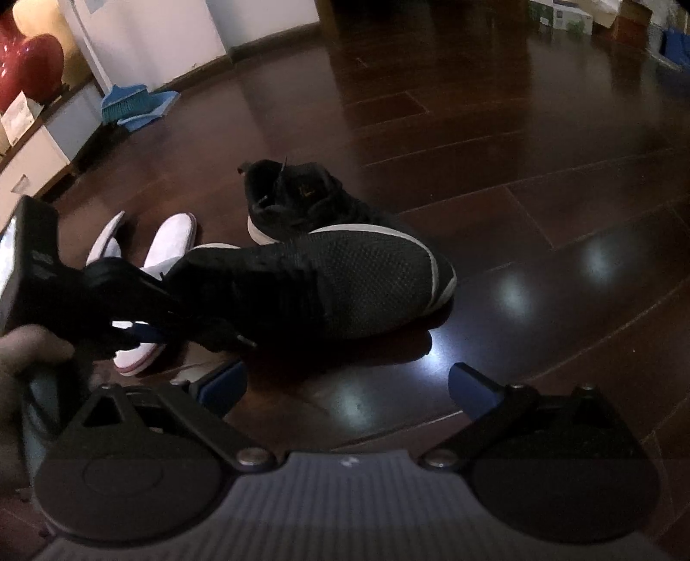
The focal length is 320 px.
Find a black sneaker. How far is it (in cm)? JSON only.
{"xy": [343, 281], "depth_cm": 25.1}
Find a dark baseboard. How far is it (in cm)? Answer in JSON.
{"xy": [293, 36], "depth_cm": 105.6}
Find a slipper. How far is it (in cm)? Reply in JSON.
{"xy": [176, 234], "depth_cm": 42.6}
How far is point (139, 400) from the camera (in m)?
0.075
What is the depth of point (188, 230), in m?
0.432
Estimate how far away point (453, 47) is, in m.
0.749
